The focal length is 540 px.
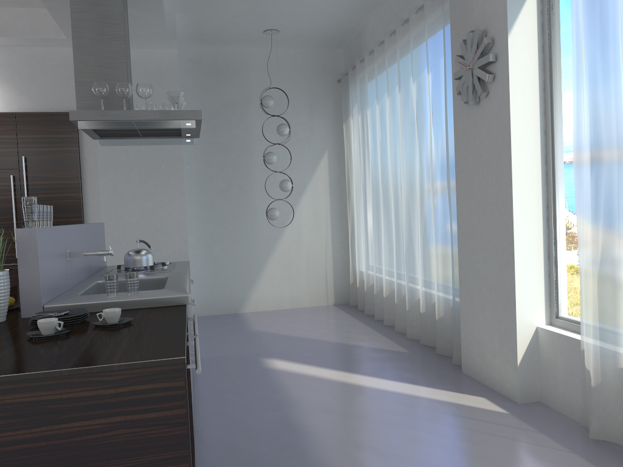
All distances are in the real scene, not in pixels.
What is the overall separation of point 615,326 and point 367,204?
3875 millimetres

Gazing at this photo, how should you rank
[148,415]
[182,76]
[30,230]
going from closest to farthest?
1. [148,415]
2. [30,230]
3. [182,76]

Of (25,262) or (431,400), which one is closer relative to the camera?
(25,262)

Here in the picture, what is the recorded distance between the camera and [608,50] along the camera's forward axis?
274 centimetres

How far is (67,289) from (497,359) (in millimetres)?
2857

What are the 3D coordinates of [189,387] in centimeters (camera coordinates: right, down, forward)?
(-52, 65, 228)

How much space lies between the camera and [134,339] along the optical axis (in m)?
2.10

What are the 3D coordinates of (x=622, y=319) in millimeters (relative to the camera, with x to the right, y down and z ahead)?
(1599, 442, 2772)

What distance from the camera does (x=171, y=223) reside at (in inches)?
241

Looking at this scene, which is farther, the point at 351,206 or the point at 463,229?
the point at 351,206

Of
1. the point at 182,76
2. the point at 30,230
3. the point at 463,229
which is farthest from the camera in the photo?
the point at 182,76

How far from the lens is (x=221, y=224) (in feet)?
23.3

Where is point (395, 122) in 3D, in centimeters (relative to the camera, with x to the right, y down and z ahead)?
(86, -114, 553)

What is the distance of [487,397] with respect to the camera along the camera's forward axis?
3.66 m

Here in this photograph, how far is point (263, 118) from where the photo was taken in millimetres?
7187

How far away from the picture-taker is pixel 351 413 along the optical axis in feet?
11.5

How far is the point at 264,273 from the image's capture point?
7.25 meters

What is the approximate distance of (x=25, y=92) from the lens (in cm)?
575

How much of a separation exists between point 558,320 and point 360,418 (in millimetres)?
1419

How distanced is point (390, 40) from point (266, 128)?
2288 millimetres

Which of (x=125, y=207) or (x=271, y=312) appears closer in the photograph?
(x=125, y=207)

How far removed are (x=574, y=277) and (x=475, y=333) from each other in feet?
2.99

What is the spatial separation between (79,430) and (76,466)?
12cm
